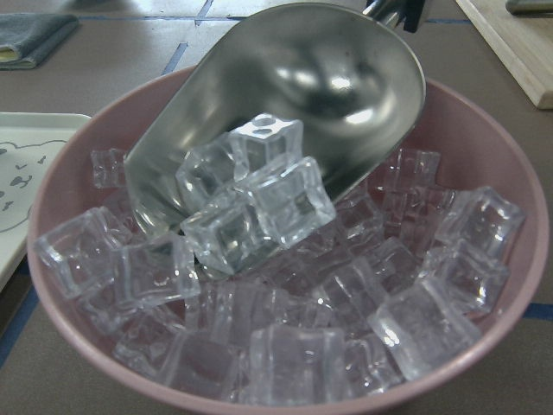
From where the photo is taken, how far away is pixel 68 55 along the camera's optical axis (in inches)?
18.24

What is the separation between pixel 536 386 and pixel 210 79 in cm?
21.7

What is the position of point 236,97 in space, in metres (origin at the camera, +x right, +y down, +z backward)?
(-0.020, -0.056, -0.198)

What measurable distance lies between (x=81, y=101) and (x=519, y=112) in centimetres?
40.7

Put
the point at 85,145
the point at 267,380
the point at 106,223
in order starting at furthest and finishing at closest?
the point at 85,145 > the point at 106,223 > the point at 267,380

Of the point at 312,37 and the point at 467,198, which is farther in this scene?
the point at 312,37

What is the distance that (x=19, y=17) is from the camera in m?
0.505

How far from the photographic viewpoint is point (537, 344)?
0.208 m

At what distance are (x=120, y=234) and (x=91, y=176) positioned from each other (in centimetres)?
4.3

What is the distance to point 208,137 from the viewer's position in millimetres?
191

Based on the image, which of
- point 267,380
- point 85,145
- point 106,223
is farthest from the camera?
point 85,145

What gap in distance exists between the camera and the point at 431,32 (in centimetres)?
46.9

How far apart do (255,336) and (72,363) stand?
13.3 cm

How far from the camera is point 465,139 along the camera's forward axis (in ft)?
0.644

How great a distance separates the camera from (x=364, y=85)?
0.197 metres

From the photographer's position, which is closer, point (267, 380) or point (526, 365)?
point (267, 380)

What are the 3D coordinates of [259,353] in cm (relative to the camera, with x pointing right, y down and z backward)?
(-0.5, 4.5, -12.7)

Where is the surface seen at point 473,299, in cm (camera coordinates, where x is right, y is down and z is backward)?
(7.1, 3.2, -14.5)

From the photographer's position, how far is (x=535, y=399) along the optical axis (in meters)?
0.189

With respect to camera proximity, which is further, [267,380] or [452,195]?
[452,195]

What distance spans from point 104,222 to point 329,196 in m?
0.091

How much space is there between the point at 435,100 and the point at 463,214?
0.070m

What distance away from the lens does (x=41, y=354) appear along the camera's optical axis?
0.703ft
